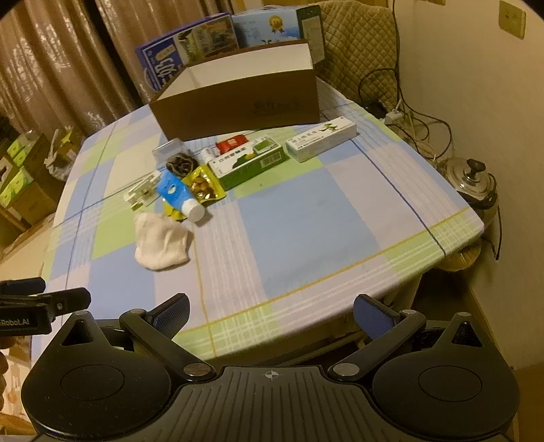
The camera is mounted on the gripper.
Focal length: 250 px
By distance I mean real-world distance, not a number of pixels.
Please determine how far apart the spot at (x=304, y=96) and the spot at (x=100, y=118) are. roughly 1788mm
Please determine how far apart the spot at (x=390, y=355) and the green carton near (x=248, y=163) are. roughly 366mm
Please determine how far apart the brown open box near (x=238, y=99) and the blue tube near (x=179, y=196) are. roughly 219mm
Please determine how far apart the white cloth near (x=160, y=241) and the yellow snack bag near (x=204, y=185) are. roughly 123mm
Please determine how far apart the metal pot near (x=476, y=180) and the white carton near (x=321, y=138) are. roughly 452mm
Please determine how far apart the spot at (x=164, y=36) and the spot at (x=184, y=260) are. roughly 601mm
how far is the spot at (x=74, y=247) from the spot at (x=270, y=26) in real life roughly 746mm
